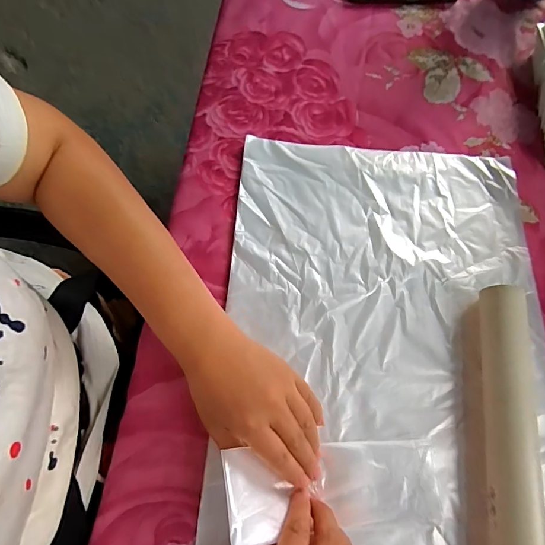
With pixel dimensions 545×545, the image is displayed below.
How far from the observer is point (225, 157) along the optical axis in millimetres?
425

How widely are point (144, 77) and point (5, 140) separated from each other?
98.8cm

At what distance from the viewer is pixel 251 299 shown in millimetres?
362

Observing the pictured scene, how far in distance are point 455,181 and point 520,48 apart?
0.243 metres

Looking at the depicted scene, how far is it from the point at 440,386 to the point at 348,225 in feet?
0.592

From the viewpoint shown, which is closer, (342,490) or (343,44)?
(342,490)

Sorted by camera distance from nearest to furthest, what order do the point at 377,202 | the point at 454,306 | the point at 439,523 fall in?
the point at 439,523
the point at 454,306
the point at 377,202

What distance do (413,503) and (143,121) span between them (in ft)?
3.900

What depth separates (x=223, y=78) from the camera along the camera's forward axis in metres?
0.470

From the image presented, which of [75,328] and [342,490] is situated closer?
[342,490]

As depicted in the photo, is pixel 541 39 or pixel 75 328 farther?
pixel 541 39

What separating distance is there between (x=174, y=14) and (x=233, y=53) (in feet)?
3.880

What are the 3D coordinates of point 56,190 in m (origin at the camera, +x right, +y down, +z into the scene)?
(-0.148, -0.057, 0.271)

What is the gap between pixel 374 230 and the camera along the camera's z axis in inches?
15.08

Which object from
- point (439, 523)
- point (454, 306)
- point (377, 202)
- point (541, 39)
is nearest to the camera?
point (439, 523)

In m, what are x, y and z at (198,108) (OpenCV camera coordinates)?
(-0.087, -0.199, 0.458)

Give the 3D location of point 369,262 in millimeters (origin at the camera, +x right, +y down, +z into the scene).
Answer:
(99, -10, 370)

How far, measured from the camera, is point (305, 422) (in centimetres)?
28.7

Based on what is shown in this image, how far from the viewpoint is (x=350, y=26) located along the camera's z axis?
49.8 centimetres

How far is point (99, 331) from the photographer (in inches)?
14.85

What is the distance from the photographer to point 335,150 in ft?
1.380

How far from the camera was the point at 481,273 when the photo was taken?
36.3 centimetres

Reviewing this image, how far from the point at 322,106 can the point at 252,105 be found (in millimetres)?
85
